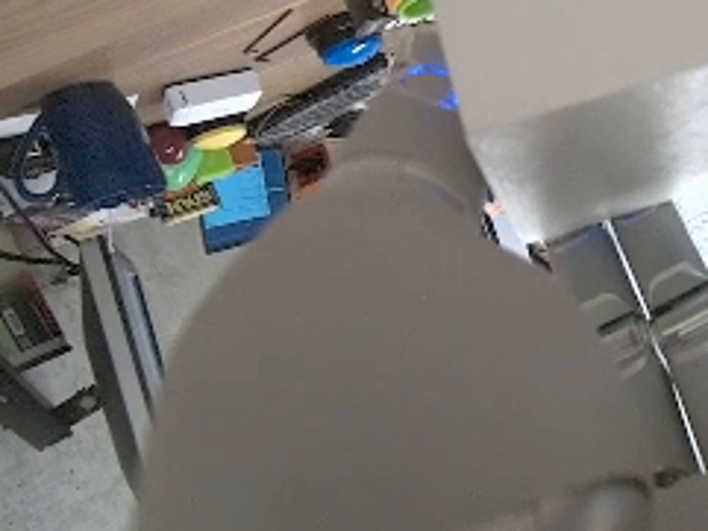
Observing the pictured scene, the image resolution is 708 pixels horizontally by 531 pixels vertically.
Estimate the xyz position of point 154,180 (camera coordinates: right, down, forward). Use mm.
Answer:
(-188, -80, 795)

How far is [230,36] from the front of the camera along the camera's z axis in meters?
0.744

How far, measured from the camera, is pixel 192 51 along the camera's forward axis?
757 millimetres

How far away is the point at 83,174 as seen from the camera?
30.10 inches

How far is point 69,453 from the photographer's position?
1.517m

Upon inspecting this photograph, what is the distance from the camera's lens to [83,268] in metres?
0.911

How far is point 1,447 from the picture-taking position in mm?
1411

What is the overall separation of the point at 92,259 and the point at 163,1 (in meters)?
0.469

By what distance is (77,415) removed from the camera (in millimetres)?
1151

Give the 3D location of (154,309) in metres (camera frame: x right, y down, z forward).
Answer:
(-0.448, 0.103, 1.884)

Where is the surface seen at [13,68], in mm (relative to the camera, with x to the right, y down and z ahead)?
(-204, -117, 535)

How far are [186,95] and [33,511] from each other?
0.876m

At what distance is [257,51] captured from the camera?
81.8 centimetres

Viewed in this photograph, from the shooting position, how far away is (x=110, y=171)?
30.10 inches
